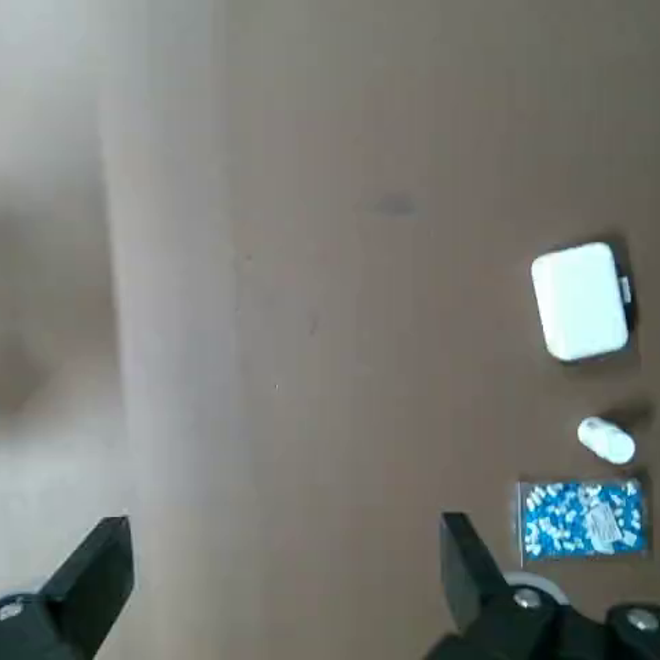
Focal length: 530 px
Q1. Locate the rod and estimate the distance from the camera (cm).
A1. Not in view

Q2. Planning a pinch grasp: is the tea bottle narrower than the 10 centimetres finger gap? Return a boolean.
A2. No tea bottle in this image

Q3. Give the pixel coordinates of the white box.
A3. (x=582, y=301)

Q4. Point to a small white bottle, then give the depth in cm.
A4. (x=605, y=439), 52.1 centimetres

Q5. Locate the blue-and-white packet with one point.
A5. (x=579, y=520)

